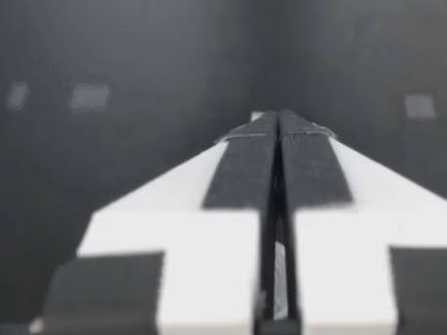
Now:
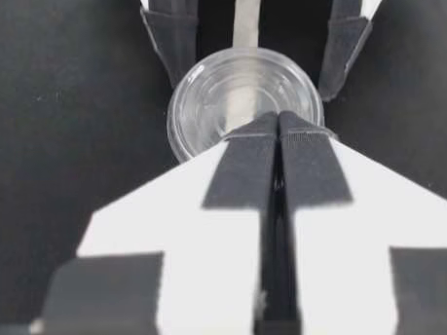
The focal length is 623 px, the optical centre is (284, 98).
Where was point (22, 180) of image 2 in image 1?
out of view
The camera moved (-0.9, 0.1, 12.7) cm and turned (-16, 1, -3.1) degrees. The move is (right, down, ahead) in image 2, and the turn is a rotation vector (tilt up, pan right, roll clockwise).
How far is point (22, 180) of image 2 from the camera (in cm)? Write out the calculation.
Match in image 1: out of view, so can't triangulate
Estimated depth ≈ 19.7 cm
